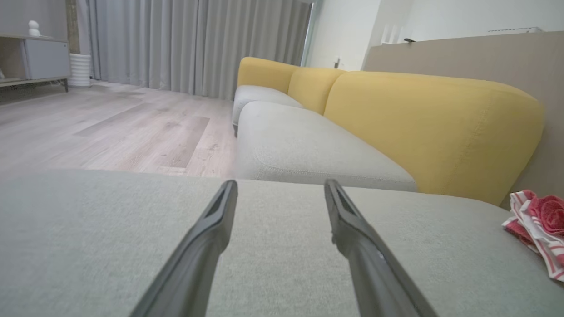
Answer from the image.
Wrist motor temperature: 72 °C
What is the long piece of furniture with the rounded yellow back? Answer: It is a sofa with grey seats.
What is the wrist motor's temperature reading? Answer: 72 °C
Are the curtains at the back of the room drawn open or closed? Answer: Closed
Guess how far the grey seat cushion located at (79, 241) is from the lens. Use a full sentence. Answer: The camera's distance to the grey seat cushion located at (79, 241) comes out to 0.210 m.
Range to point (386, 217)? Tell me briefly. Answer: The camera is separated from point (386, 217) by 0.356 m.
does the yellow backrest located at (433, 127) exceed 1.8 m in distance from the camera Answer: Nope.
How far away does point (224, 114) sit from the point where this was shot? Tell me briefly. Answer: The depth of point (224, 114) is 2.492 m.
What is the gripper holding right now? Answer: Nothing
